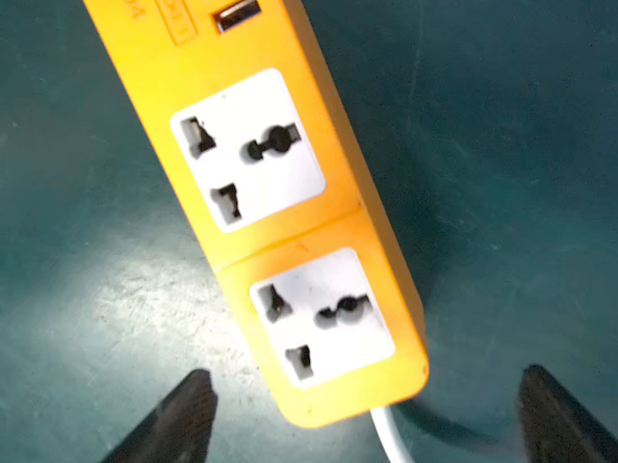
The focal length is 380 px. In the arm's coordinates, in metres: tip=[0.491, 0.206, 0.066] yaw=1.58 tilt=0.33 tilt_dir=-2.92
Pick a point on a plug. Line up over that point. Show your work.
Plug: at (242, 136)
Going straight down, the gripper lands at: (363, 354)
Offset right in the image ≈ -0.033 m
Offset up in the image ≈ 0.060 m
Image right, in the arm's axes = (cos(yaw), sin(yaw)) = (cos(1.58), sin(1.58)) = (-0.009, 1.000)
Image up, in the arm's axes = (-sin(yaw), cos(yaw)) = (-1.000, -0.009)
Move = offset right × image right + offset up × image up = -0.033 × (-0.009, 1.000) + 0.060 × (-1.000, -0.009) = (-0.060, -0.034) m
Goal = tip + move = (0.491, 0.206) + (-0.060, -0.034) = (0.431, 0.172) m
Length of the move = √((-0.060)² + (-0.034)²) = 0.069 m
Lined up before moving (within 0.02 m)? 0.069 ≥ 0.02, so no
